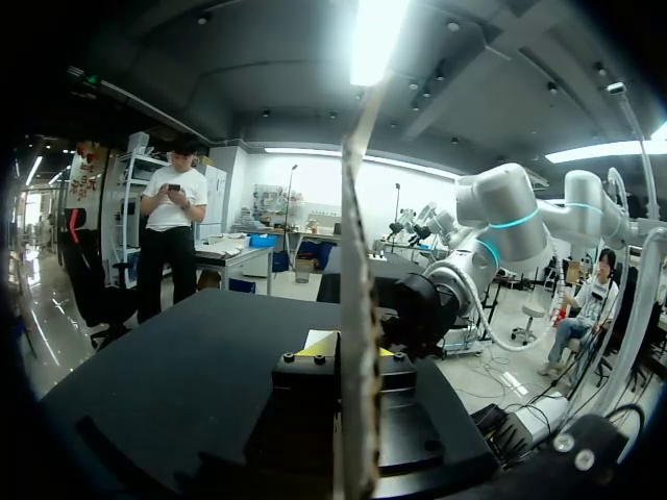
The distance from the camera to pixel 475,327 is 1.54 m.
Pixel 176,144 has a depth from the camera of 0.97 m.
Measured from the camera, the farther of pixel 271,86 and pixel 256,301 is pixel 271,86.
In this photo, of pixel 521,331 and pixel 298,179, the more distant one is pixel 298,179.
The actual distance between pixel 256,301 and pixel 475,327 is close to 1.71 m.
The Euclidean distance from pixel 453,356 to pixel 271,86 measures 4.60 m.
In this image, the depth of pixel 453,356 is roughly 1.60 m.
